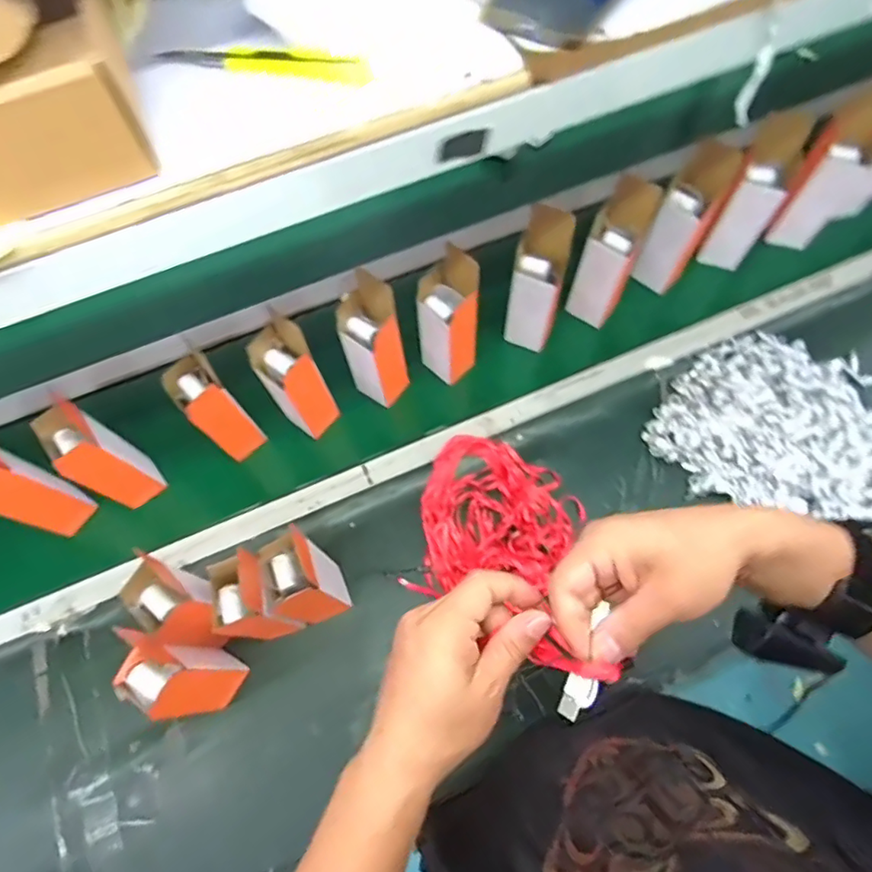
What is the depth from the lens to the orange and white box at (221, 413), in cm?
80.2
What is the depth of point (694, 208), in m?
0.836
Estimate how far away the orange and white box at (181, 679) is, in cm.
66.4
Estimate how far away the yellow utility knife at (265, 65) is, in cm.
38.3
